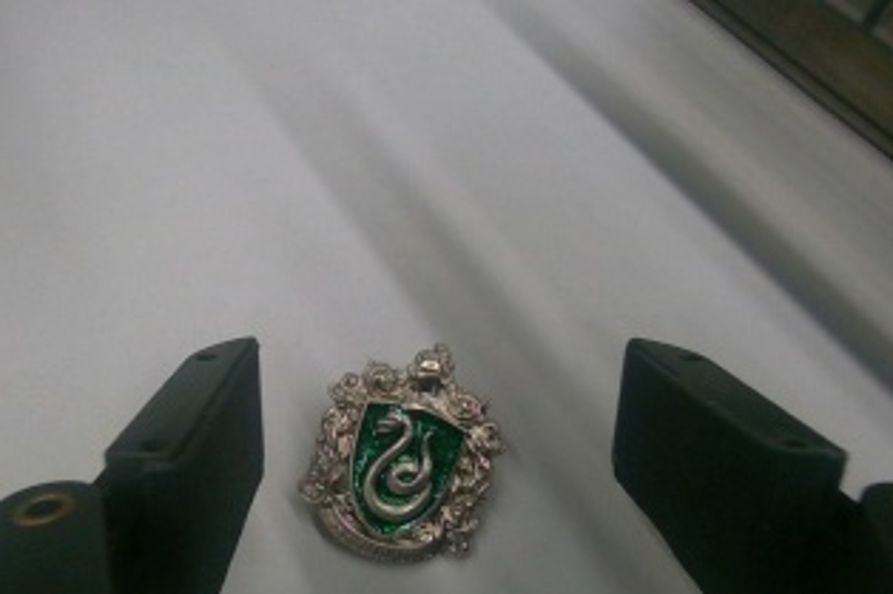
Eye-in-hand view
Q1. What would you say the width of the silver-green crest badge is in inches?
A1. Approximately 1.2 inches.

